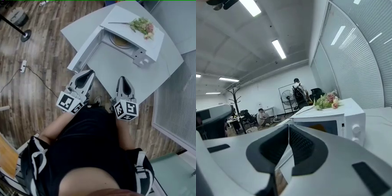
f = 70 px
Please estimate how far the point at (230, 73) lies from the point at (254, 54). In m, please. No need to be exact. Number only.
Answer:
2.9
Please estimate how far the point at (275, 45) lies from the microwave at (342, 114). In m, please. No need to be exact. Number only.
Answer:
2.8
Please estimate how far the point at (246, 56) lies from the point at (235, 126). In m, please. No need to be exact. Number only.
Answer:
4.3
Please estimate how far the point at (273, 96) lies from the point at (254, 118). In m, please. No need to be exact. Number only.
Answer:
2.0
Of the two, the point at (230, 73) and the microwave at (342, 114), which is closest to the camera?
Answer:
microwave at (342, 114)
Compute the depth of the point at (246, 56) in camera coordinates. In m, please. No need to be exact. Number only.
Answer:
2.9
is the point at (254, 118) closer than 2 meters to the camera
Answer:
no
